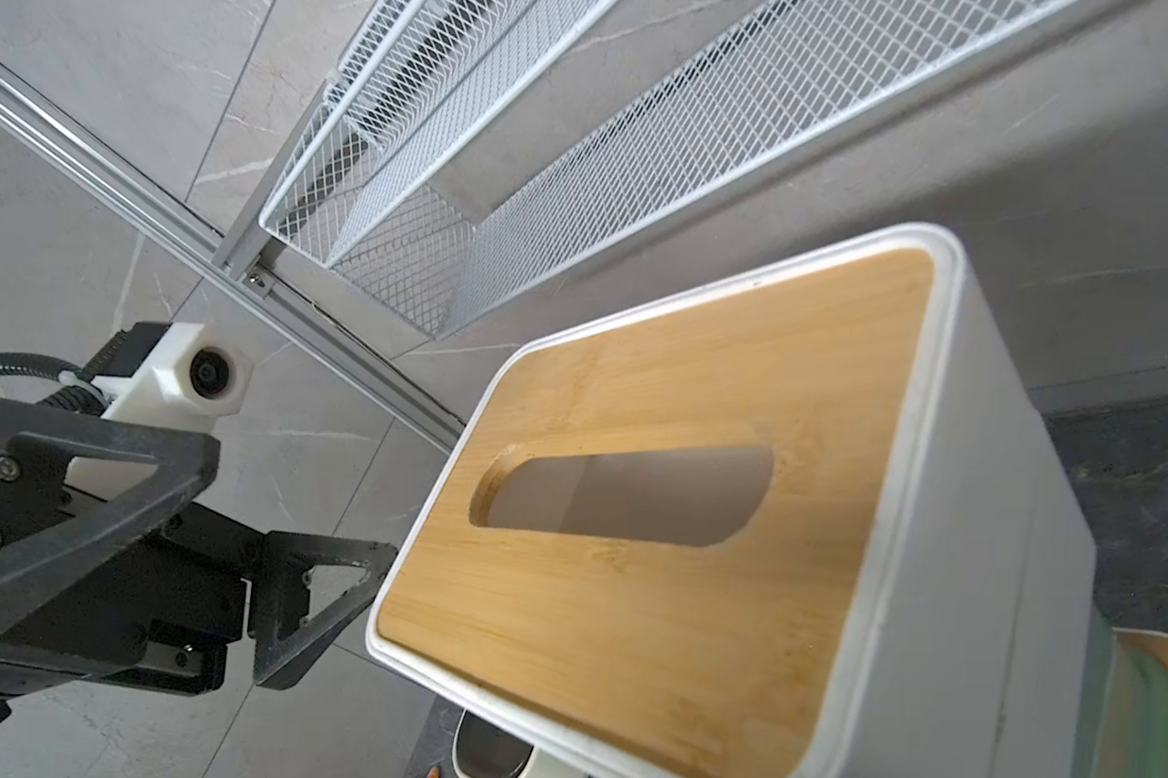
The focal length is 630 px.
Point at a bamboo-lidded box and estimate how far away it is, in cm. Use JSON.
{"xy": [742, 571], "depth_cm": 12.3}
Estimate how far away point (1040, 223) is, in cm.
35.1
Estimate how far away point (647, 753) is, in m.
0.116
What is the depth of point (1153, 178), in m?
0.313
